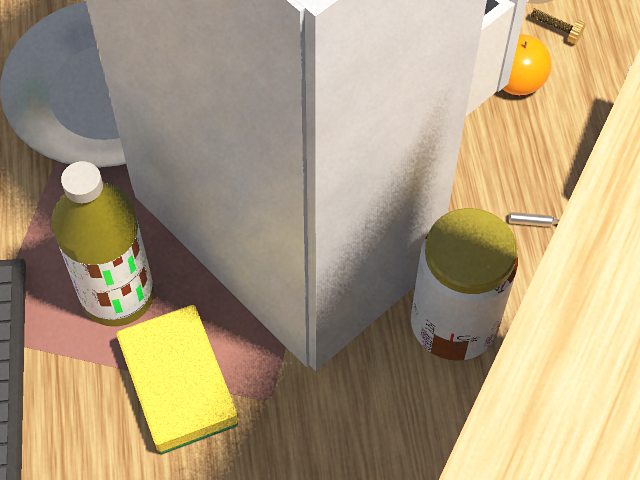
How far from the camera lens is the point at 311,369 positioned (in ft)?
3.582

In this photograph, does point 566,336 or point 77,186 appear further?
point 77,186

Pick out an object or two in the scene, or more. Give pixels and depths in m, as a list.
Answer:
- bottle [102, 247]: 0.989 m
- sponge [177, 379]: 1.056 m

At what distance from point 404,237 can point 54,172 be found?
37.2 cm

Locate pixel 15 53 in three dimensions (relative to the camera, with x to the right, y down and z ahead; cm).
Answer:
(-30.2, -18.5, 123.0)

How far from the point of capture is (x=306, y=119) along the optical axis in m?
0.761

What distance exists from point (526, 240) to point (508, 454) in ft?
2.436

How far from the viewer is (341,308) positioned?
1025 millimetres

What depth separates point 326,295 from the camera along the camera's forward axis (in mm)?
977

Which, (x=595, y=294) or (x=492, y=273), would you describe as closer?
(x=595, y=294)

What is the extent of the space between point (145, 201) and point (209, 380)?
0.199m

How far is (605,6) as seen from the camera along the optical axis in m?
1.290

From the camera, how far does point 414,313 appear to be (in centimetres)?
107.9

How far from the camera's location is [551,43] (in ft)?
4.157

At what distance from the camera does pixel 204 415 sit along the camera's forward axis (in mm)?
1041

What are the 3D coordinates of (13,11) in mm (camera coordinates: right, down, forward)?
(-318, -237, 1285)

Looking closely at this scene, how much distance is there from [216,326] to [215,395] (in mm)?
82

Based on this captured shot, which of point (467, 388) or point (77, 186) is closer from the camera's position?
point (77, 186)
